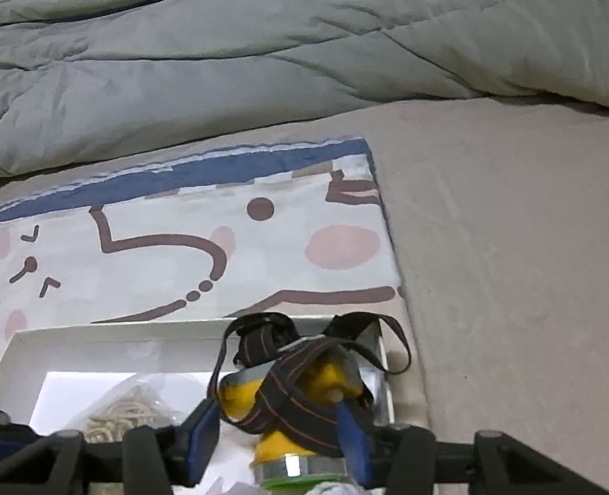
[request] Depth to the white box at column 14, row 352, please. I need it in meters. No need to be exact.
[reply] approximately 0.26 m
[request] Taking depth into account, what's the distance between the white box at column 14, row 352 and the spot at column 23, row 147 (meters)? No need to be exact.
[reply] approximately 0.43 m
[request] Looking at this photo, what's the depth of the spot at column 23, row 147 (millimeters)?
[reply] approximately 536 mm
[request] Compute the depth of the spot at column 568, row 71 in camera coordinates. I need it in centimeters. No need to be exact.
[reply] approximately 50 cm
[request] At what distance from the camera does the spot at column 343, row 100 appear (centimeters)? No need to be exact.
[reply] approximately 55 cm
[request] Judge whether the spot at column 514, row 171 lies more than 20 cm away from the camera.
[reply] yes
